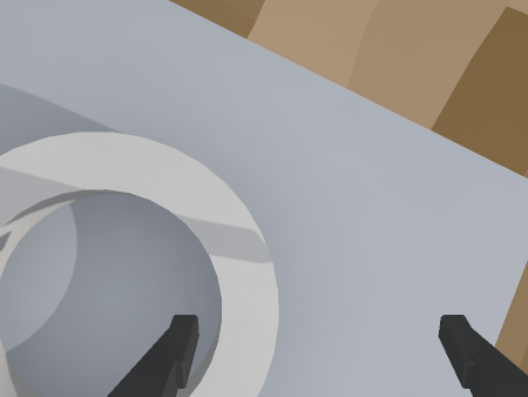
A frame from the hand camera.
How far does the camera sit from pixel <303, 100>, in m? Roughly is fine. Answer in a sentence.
Measured from the camera, pixel <303, 100> is 0.19 m away.

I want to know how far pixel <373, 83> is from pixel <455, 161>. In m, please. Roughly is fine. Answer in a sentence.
Taking depth into account, pixel <373, 83> and pixel <455, 161> are 0.04 m apart.

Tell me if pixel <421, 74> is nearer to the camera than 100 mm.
No

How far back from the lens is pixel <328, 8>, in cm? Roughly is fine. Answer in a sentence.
From where the picture was taken, pixel <328, 8> is about 19 cm away.

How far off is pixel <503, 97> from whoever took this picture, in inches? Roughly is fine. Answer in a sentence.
Measured from the camera, pixel <503, 97> is 8 in away.

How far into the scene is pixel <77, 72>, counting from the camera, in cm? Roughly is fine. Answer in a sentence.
Along the camera's viewing axis, pixel <77, 72> is 18 cm out.

